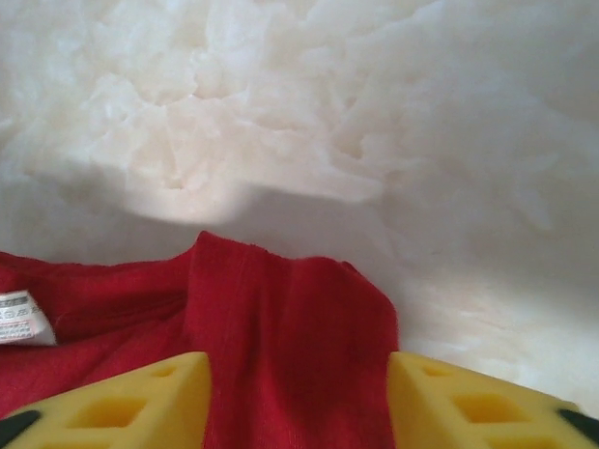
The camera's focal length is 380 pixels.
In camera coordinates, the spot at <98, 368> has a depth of 13.5 centimetres.
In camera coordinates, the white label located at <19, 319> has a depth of 14.0 centimetres.
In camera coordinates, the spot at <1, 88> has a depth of 23.4 centimetres.
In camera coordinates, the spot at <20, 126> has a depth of 22.7 centimetres.
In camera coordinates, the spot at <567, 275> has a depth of 12.4 centimetres.
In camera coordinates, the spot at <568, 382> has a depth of 12.4 centimetres.
